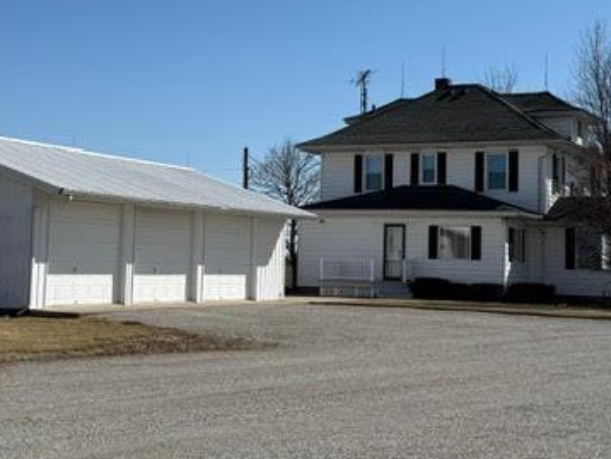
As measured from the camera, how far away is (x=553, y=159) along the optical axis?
4465 centimetres

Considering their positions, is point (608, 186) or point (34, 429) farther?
point (608, 186)

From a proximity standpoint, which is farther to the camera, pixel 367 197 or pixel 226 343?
pixel 367 197

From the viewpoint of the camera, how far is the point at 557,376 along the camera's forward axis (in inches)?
627

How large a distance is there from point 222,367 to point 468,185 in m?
29.5

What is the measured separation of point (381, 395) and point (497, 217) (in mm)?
28825

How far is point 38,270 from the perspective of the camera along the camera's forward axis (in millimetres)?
26528

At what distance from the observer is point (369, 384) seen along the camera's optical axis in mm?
14411

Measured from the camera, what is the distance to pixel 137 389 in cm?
1339

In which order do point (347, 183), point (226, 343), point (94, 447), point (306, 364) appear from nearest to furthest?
point (94, 447)
point (306, 364)
point (226, 343)
point (347, 183)

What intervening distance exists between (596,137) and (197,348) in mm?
25311

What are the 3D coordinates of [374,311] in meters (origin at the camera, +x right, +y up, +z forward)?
(1.94, -2.29, 32.40)

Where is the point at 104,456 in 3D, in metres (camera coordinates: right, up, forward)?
(-1.56, -1.76, 8.99)

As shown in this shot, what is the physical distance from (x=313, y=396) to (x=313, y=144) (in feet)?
113

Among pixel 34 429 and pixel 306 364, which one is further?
pixel 306 364

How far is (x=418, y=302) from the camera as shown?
127 ft

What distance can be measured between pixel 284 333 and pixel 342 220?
21.2 metres

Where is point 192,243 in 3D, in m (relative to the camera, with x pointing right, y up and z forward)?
(-3.19, -0.38, 32.24)

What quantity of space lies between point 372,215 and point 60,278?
1811cm

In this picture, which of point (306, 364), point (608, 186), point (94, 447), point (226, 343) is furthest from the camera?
point (608, 186)

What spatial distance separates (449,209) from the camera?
41.9m

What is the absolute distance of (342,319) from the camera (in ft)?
92.0

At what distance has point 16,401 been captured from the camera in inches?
479
